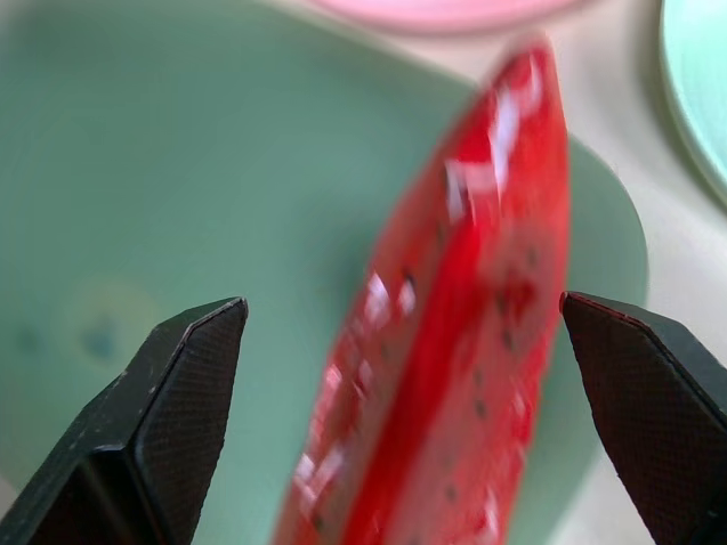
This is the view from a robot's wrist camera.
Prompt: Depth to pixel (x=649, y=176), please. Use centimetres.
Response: 16.2 cm

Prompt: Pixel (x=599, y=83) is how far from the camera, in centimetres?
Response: 17.2 cm

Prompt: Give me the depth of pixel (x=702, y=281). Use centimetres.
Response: 15.1 cm

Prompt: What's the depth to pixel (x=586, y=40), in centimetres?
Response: 17.5 cm

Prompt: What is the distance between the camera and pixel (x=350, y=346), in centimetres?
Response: 14.3 cm

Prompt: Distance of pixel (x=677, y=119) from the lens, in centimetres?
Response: 16.1 cm

